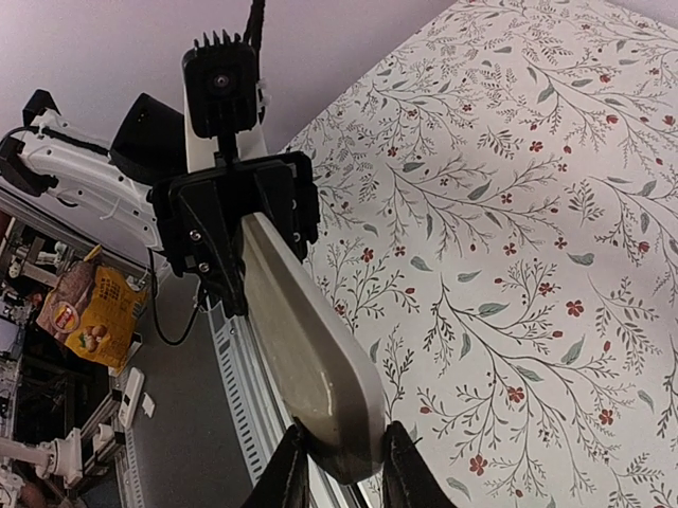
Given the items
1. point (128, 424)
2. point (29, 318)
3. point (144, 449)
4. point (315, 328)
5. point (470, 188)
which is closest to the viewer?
point (315, 328)

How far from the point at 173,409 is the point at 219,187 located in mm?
542

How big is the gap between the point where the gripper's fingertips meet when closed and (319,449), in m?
0.011

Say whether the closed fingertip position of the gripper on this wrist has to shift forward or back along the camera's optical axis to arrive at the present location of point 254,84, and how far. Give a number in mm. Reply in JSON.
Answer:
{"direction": "forward", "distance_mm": 73}

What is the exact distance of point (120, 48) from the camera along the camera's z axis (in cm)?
48.0

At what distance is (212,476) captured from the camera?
0.446 m

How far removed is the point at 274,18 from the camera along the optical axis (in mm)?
562

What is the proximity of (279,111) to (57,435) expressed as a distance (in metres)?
3.636

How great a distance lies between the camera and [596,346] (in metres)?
0.256

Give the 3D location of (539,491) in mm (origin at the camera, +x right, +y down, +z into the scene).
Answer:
(171, 206, 230)

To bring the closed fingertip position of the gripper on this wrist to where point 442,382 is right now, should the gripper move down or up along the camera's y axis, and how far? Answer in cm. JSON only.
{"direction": "down", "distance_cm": 7.7}

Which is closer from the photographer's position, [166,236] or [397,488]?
[397,488]

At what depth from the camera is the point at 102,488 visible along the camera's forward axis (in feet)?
2.098

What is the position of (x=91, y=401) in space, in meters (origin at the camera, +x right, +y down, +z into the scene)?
(-2.361, 1.421, 2.664)

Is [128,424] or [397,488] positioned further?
[128,424]

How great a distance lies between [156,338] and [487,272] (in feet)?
2.190

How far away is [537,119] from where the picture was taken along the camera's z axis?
384 millimetres

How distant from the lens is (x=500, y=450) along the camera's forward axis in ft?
0.882

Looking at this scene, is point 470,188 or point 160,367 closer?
point 470,188

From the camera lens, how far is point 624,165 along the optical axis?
0.296m

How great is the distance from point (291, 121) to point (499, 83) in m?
0.426

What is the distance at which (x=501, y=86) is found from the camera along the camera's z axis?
0.439 meters

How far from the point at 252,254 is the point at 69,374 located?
152.25 inches

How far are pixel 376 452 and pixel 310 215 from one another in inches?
6.92

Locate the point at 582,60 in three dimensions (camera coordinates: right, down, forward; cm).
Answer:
(33.2, -26.2, 37.1)

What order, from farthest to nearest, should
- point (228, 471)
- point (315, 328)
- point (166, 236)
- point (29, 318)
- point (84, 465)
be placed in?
point (29, 318) → point (84, 465) → point (228, 471) → point (166, 236) → point (315, 328)

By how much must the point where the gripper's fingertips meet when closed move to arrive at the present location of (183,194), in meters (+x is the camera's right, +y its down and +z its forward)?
(-0.085, -0.083, 0.086)
